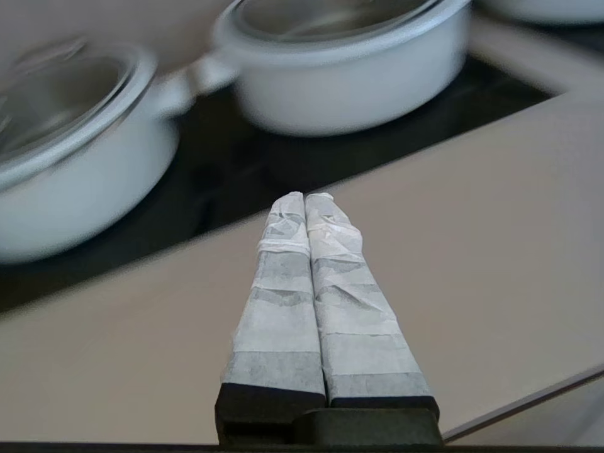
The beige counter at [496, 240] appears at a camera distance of 39.7 cm.
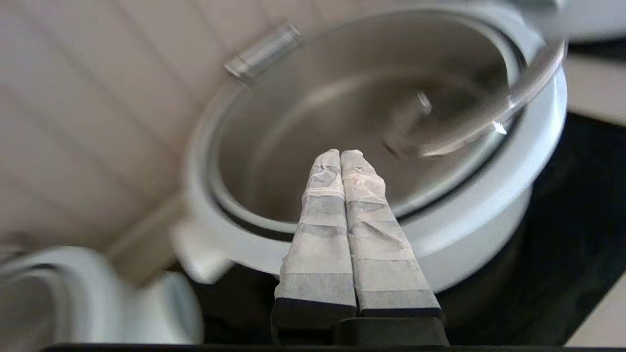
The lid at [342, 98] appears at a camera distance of 44.8 cm.
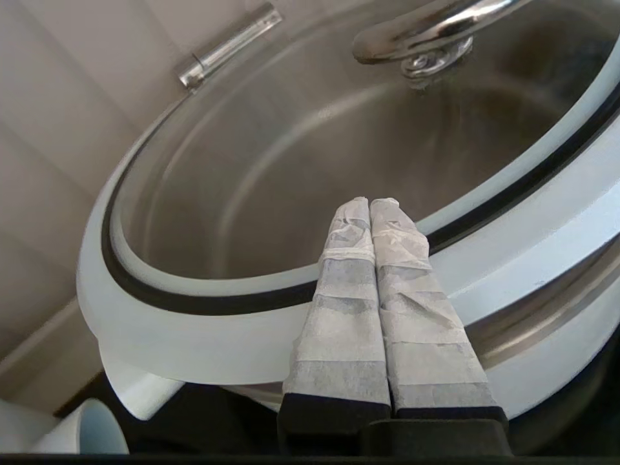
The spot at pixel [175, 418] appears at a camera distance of 30.6 cm.
